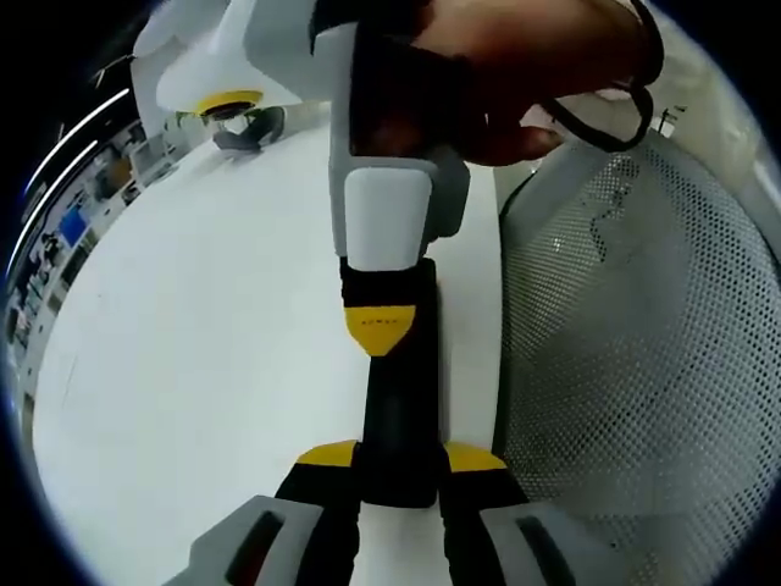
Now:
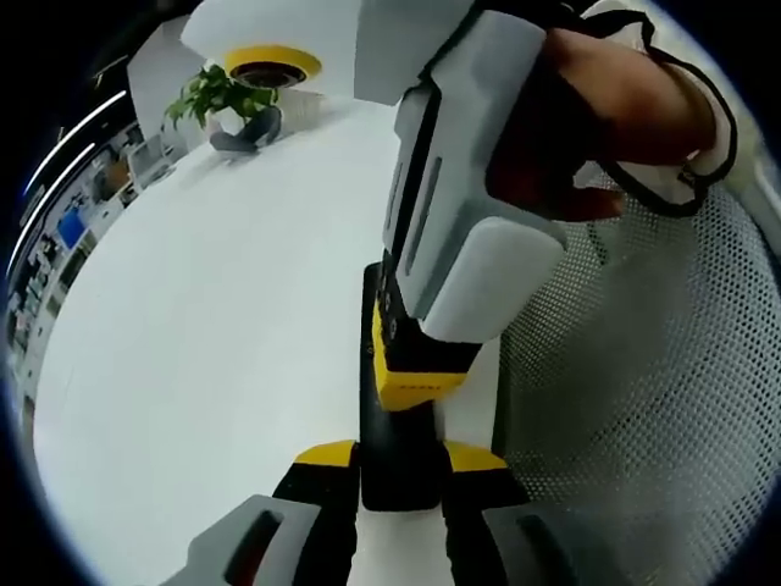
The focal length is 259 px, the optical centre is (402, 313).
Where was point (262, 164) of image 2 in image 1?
[266, 162]
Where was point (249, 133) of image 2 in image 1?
[253, 132]
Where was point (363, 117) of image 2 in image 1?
hidden
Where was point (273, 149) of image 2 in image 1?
[277, 148]
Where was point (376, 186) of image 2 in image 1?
hidden
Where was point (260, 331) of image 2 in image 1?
[263, 326]
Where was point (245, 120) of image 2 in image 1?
[249, 119]
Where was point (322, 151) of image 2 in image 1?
[326, 151]
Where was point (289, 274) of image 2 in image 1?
[293, 270]
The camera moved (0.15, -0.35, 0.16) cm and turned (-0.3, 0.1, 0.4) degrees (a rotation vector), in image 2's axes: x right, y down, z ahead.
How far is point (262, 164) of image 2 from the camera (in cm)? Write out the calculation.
In image 1: (266, 162)
Lens distortion: too large to triangulate
Depth ~ 34.6 cm
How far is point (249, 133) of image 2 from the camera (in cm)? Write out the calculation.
In image 1: (253, 132)
Lens distortion: too large to triangulate
Depth ~ 40.1 cm
